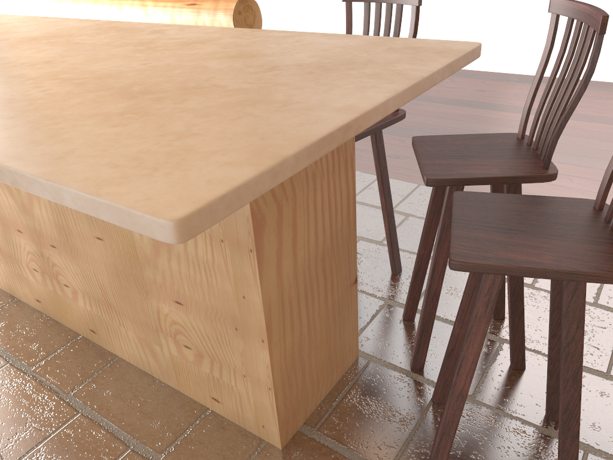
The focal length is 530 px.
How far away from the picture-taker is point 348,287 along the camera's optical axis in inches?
78.0

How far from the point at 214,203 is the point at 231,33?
134 centimetres

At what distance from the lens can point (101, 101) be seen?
1.22m

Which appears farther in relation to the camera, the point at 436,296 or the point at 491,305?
the point at 436,296

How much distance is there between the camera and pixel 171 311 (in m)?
1.86

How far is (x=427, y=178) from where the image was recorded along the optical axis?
169 centimetres

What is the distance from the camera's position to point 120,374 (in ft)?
7.28

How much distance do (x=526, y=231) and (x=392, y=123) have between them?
0.98 metres

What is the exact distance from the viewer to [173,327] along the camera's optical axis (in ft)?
6.26

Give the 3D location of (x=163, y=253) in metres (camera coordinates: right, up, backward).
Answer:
(-0.47, -0.08, -1.72)

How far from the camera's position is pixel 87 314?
2307mm

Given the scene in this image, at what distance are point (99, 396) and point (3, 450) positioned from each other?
0.36 metres

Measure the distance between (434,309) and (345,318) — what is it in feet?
1.11

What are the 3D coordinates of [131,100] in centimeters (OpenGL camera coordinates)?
(-40, 30, -121)

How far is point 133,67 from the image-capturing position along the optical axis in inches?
59.5

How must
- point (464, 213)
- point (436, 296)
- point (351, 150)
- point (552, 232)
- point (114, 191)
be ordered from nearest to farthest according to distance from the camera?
point (114, 191)
point (552, 232)
point (464, 213)
point (351, 150)
point (436, 296)

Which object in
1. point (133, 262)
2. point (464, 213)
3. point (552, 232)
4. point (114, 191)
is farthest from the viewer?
point (133, 262)

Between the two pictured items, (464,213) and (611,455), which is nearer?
(464,213)

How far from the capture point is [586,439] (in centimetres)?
181

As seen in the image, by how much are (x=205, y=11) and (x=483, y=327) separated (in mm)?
3088

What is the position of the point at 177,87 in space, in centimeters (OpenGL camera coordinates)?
(-31, 34, -128)

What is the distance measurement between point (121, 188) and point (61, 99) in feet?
2.01

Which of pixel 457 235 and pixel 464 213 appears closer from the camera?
pixel 457 235
